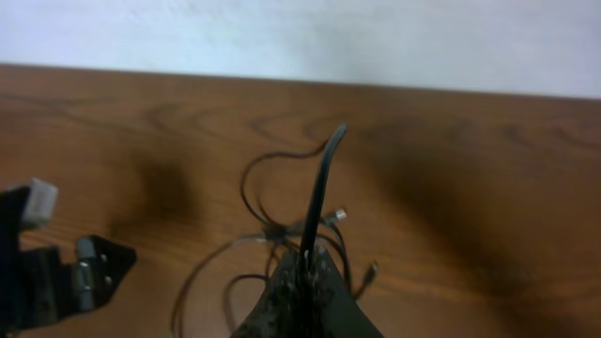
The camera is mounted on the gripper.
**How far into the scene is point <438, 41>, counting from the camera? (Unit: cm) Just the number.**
44.5

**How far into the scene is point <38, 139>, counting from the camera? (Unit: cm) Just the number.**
55.0

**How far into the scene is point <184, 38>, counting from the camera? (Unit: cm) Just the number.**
50.5

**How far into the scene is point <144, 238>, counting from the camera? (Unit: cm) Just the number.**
46.0

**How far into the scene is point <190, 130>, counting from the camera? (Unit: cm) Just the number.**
54.0

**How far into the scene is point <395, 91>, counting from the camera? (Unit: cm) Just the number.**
55.3

